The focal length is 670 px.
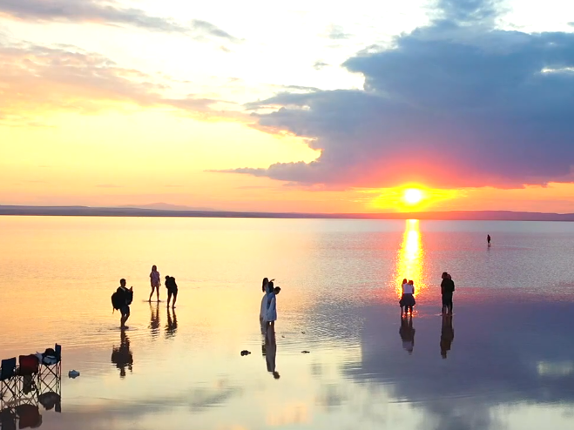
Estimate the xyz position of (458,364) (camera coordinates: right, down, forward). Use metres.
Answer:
(4.49, 3.91, 17.43)

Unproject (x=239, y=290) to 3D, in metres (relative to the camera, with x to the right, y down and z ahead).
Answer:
(-2.63, 4.25, 38.02)

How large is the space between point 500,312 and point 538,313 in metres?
1.52

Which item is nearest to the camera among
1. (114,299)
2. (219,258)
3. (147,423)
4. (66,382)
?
(147,423)

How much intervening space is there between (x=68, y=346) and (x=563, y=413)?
46.5 ft

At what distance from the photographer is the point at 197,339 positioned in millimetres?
21538

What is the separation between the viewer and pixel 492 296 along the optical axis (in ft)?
112

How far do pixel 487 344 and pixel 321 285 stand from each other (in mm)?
21207

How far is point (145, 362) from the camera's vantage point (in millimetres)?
18011

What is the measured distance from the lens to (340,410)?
13418mm

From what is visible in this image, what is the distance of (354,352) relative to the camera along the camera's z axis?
1923cm

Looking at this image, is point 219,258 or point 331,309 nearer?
point 331,309

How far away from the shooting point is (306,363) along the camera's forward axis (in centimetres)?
1779

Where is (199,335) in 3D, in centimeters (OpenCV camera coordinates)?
(-287, 399, 2242)

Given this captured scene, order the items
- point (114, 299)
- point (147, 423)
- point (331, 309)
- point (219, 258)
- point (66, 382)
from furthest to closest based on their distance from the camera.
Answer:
point (219, 258) → point (331, 309) → point (114, 299) → point (66, 382) → point (147, 423)

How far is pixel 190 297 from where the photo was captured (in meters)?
34.6

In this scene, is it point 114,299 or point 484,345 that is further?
point 114,299

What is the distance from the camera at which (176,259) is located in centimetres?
6755

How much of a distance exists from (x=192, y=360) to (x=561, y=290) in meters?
26.1

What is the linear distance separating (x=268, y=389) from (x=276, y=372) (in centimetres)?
164

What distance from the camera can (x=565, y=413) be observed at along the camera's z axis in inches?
510

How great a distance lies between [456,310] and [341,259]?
41116 millimetres
